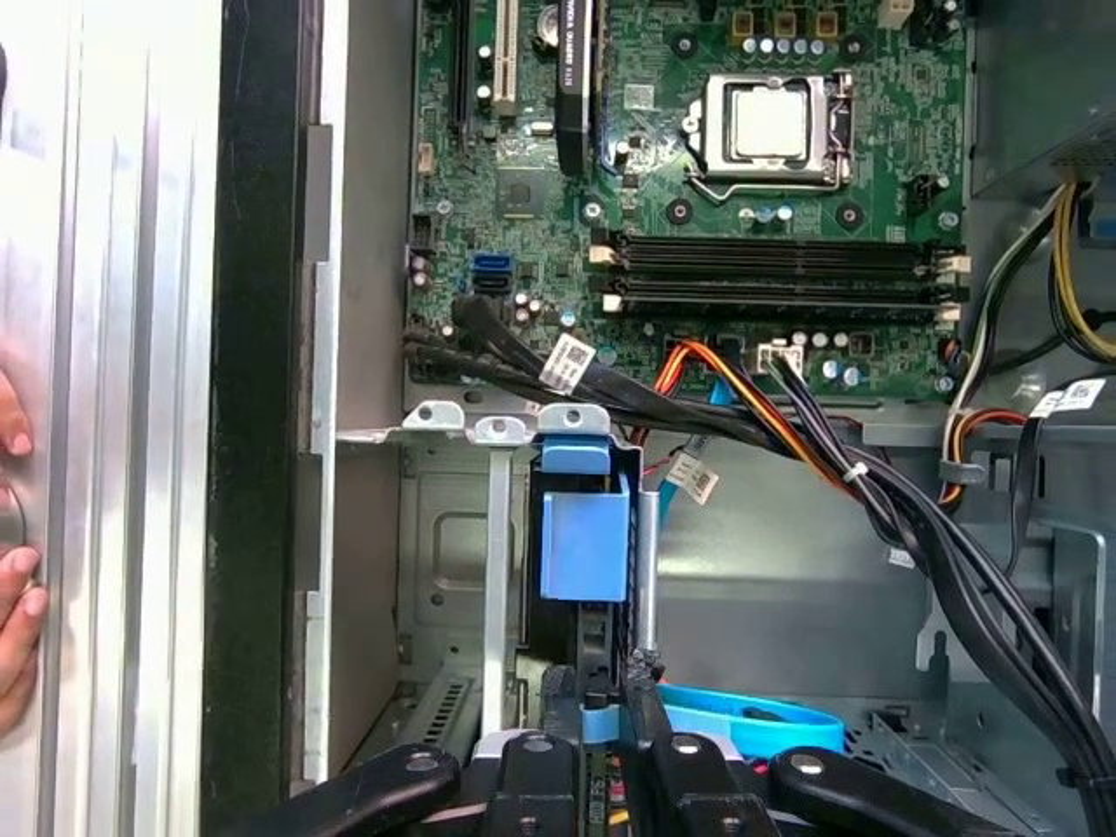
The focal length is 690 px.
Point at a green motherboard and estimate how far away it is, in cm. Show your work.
Pixel: (494, 192)
Edges: (414, 181), (963, 202)
Apparent size = sqrt((963 - 414)^2 + (202 - 181)^2) = 549 px
Actual size ≈ 24.4 cm
Distance = focal length * actual size / apparent size = 690 * 24.4 / 549 = 30.7 cm
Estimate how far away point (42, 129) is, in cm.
33.4
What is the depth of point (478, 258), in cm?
30.4
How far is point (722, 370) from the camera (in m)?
0.266
